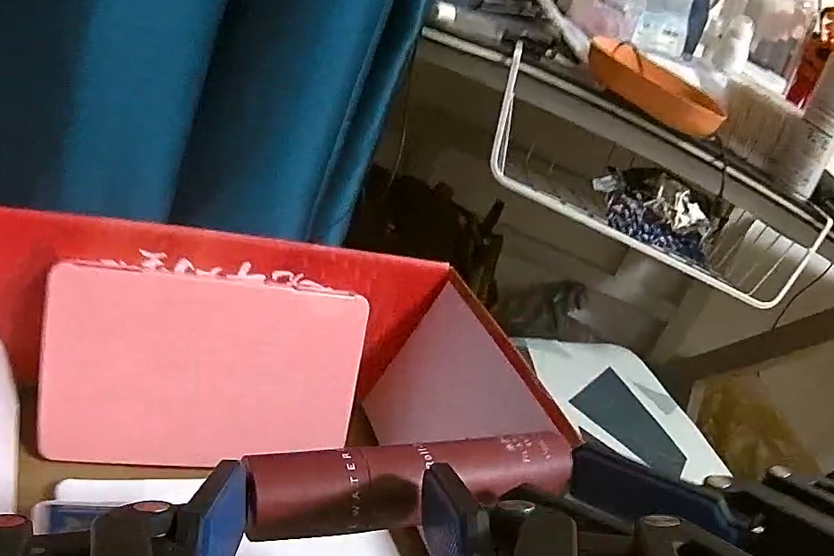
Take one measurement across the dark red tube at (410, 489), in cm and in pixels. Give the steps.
True size ~ 2.0 cm
Edge pixels: (407, 444), (414, 524)
Size in the image = sqrt((414 - 407)**2 + (524 - 444)**2) = 80 px
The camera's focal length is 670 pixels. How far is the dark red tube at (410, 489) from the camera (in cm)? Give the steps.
Depth = focal length * true size / size in the image = 670 * 2.0 / 80 = 16.8 cm
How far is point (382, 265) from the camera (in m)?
0.39
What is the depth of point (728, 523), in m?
0.15
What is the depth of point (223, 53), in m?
0.41
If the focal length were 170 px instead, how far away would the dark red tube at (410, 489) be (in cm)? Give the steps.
Depth = focal length * true size / size in the image = 170 * 2.0 / 80 = 4.2 cm
